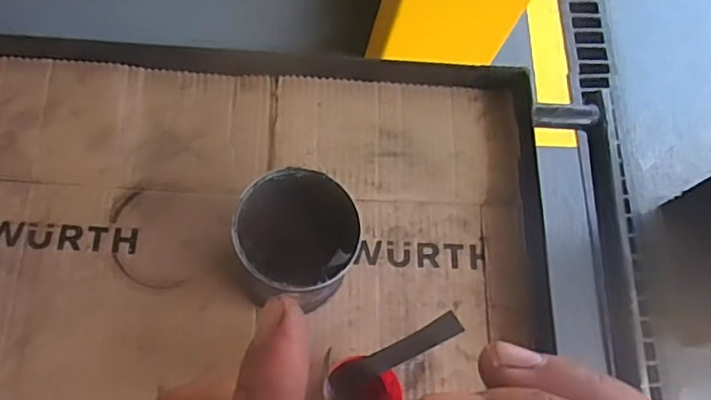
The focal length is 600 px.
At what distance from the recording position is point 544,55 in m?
1.66

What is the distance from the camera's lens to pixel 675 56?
5.241 ft

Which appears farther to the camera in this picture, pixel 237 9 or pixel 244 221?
pixel 237 9

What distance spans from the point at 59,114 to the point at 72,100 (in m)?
0.02

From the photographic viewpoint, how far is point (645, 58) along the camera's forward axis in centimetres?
161.1

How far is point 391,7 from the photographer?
3.571 feet

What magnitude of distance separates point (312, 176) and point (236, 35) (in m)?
1.37

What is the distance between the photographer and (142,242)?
0.53 m

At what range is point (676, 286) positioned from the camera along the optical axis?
1453mm

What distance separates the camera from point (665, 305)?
1.46 meters

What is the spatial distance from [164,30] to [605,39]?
1.21 metres

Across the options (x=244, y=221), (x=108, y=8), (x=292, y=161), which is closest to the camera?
(x=244, y=221)

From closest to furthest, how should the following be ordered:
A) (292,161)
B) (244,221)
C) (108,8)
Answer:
(244,221), (292,161), (108,8)

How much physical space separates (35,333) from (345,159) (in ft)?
1.06

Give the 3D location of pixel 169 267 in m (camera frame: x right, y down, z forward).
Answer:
(-0.170, 0.062, 0.524)

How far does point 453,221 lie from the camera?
57.8cm

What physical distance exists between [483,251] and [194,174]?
282mm

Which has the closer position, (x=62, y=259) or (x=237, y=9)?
(x=62, y=259)

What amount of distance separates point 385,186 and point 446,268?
9.8 centimetres

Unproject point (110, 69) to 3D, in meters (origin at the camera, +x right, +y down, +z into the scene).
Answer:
(-0.242, -0.128, 0.574)

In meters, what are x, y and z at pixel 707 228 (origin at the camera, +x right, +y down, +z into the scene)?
(0.763, 0.067, 1.396)

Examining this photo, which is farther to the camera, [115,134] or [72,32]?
[72,32]

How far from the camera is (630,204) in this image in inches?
60.39
